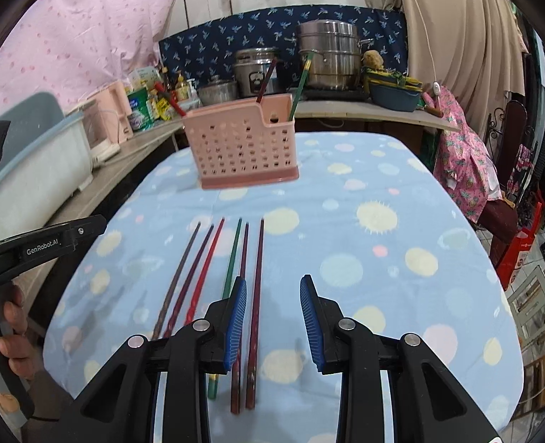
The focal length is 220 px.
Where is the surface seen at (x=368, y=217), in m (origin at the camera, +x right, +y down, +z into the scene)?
(0.135, -0.006, 0.291)

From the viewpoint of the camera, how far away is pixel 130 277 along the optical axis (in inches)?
10.29

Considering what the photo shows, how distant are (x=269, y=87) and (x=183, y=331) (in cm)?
103.5

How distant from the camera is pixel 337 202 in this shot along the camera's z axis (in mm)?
325

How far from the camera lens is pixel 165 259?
0.924 ft

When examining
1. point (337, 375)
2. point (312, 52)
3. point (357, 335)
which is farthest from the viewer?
point (312, 52)

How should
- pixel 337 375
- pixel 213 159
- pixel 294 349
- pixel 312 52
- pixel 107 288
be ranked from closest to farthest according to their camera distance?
pixel 337 375, pixel 294 349, pixel 107 288, pixel 213 159, pixel 312 52

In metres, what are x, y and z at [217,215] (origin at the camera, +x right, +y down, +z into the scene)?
(-0.086, -0.010, 0.339)

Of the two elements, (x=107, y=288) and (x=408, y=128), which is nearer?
(x=107, y=288)

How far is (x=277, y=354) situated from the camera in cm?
17.4

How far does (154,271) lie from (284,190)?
0.788ft

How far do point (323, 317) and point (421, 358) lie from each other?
43 mm

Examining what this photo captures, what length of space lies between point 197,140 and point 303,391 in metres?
0.38

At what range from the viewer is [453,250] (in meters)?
0.22

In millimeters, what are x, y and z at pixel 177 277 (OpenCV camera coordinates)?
(-121, 71, 255)

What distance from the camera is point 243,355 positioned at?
17.6 centimetres

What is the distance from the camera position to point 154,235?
323mm

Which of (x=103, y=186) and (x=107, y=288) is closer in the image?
(x=107, y=288)

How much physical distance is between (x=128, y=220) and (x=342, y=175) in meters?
0.42

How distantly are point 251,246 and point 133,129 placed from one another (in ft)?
2.90

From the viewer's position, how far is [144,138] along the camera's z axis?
61.1cm

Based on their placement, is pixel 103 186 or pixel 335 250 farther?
pixel 103 186

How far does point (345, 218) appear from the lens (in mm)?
296
